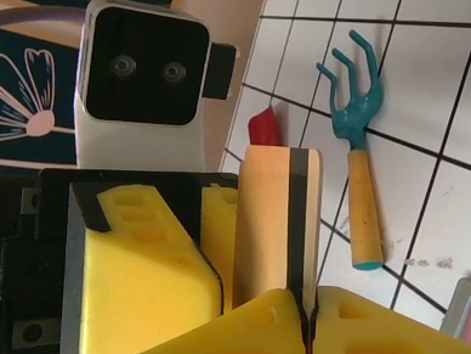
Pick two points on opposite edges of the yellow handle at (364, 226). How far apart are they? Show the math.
Physical size ≈ 10.2 cm
Edge pixels: (358, 149), (368, 269)
Size in the image = sqrt((368 - 358)^2 + (269 - 149)^2) = 120 px
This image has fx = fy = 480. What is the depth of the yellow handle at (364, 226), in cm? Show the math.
Depth = focal length * physical size / size in the image = 480 * 10.2 / 120 = 40.8 cm
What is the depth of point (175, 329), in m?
0.109
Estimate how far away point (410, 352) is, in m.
0.069
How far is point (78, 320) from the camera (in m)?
0.117
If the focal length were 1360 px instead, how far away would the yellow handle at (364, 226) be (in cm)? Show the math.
Depth = focal length * physical size / size in the image = 1360 * 10.2 / 120 = 115.6 cm
